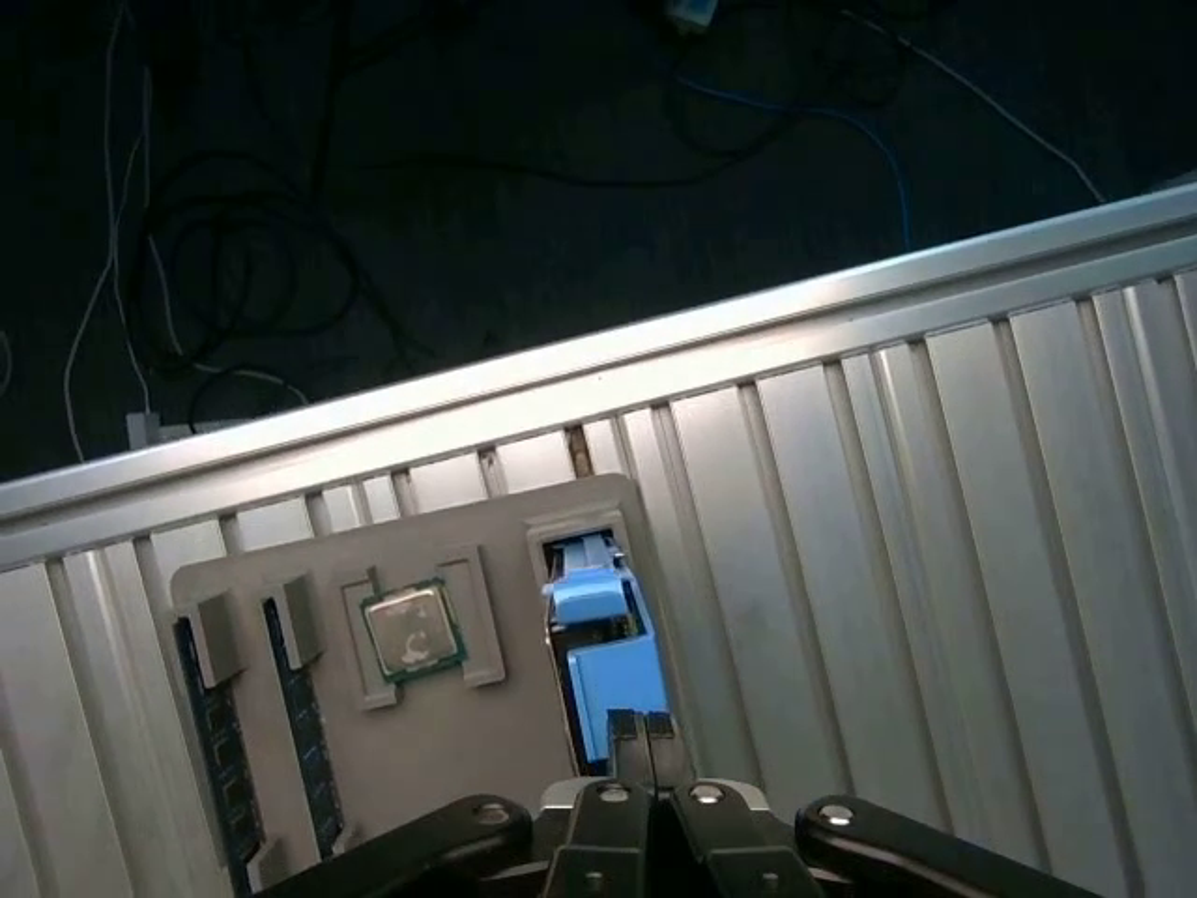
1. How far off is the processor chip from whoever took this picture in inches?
roughly 12.2 inches
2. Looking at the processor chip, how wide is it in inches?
roughly 1.4 inches
